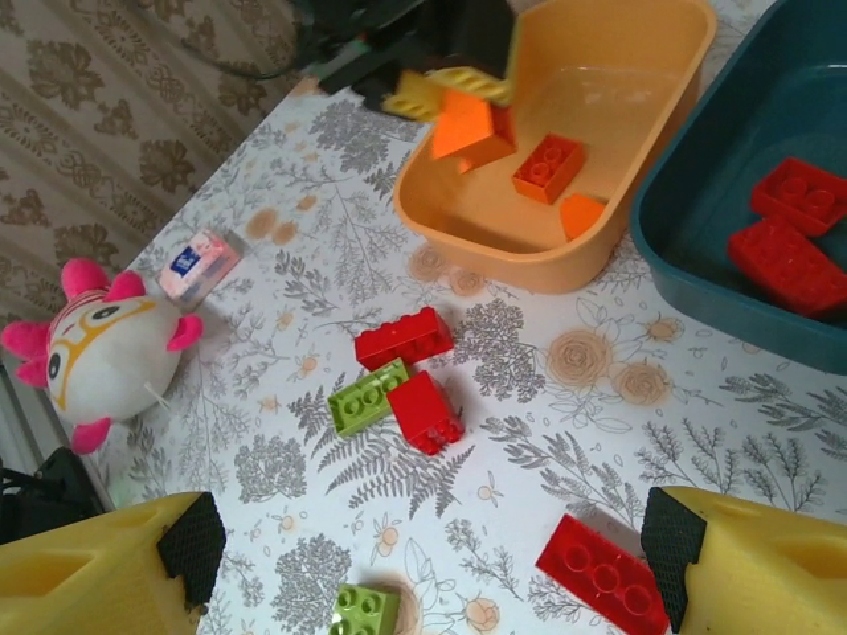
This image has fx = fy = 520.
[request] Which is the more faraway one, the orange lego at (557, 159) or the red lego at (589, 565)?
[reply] The orange lego sits farther back.
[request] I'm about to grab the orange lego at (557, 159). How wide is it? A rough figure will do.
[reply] About 4 centimetres across.
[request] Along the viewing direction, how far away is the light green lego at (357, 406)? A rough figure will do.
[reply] Around 37 centimetres.
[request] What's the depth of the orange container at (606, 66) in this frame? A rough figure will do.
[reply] 44 centimetres, roughly.
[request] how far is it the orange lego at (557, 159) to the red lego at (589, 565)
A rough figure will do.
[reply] 27 centimetres or so.
